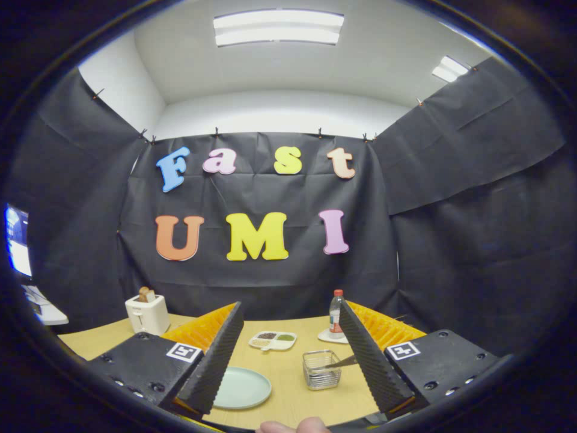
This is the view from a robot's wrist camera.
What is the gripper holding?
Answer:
Nothing
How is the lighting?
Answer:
Bright, from ceiling lights
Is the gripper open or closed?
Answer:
The gripper is open.
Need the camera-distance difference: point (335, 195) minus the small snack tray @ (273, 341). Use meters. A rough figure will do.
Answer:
0.7 meters
